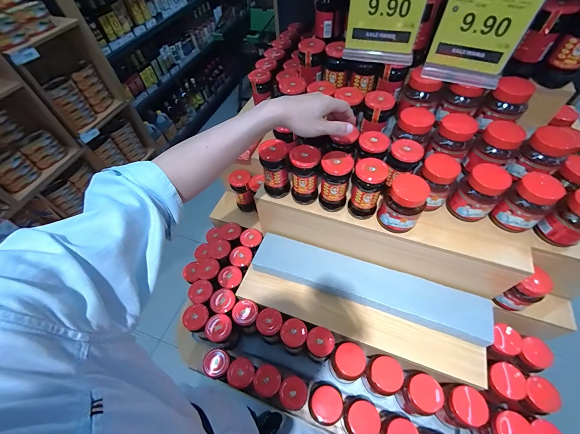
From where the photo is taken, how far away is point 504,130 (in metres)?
0.554

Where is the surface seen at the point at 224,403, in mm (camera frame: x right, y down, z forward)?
(-126, 361, 515)

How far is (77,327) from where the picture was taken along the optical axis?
0.230 m

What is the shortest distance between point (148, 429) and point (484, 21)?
78.5cm

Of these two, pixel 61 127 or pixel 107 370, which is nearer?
pixel 107 370

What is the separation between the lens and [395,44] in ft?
1.899

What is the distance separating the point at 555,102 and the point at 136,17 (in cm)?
248.9

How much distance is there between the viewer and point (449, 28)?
52.2cm

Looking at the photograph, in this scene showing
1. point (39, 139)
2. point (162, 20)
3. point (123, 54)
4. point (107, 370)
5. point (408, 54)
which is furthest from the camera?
point (162, 20)

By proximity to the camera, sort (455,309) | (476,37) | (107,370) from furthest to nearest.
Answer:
(455,309) > (476,37) > (107,370)

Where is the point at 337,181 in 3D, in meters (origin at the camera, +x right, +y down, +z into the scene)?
(0.100, -0.074, 0.558)

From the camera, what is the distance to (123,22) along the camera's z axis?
74.42 inches

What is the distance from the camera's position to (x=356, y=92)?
627 mm

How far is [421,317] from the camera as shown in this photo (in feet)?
2.099

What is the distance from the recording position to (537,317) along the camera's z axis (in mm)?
661

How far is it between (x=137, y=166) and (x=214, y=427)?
0.435 metres

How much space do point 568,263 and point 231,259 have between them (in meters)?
0.814

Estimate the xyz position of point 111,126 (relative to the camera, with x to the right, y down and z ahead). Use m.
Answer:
(-1.083, -0.548, 1.653)

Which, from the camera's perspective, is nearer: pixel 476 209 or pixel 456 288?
pixel 476 209

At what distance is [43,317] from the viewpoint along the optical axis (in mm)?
205

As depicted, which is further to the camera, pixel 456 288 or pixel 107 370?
pixel 456 288

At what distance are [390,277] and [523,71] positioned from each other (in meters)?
0.559

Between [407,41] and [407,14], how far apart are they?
0.159 feet
